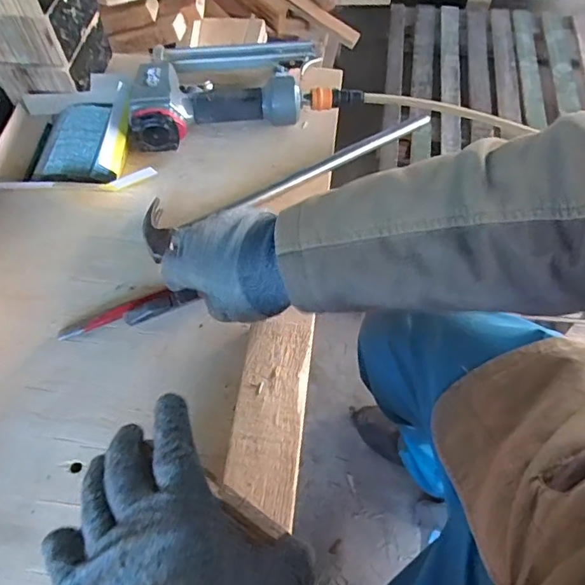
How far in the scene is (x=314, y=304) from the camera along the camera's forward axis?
0.384m

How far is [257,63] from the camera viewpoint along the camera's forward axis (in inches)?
25.15

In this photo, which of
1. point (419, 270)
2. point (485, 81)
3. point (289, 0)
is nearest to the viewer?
point (419, 270)

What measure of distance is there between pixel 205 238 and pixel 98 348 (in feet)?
0.544

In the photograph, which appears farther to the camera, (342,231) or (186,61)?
(186,61)

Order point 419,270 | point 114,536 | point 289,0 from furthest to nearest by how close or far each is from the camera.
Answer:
point 289,0 > point 419,270 > point 114,536

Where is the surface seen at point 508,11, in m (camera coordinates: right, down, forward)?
(0.642, -0.836, 1.491)

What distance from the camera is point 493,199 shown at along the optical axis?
31.5 cm

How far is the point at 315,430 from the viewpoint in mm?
1022

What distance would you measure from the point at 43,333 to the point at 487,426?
446mm

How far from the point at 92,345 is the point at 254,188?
9.73 inches

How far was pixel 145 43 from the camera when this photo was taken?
104.5 cm

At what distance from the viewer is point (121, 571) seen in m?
0.252

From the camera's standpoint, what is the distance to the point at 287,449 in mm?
410

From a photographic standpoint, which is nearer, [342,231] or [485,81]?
[342,231]

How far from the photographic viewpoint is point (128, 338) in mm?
476

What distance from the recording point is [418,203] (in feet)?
1.104

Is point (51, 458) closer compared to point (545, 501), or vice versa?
point (545, 501)

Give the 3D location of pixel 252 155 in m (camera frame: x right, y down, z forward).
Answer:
(-0.047, -0.162, 0.594)

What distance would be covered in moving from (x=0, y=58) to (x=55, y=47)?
7.4cm

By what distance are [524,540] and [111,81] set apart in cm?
63.3

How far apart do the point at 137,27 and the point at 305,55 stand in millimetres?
572

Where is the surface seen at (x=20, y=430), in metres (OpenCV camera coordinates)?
(-0.237, 0.120, 0.437)
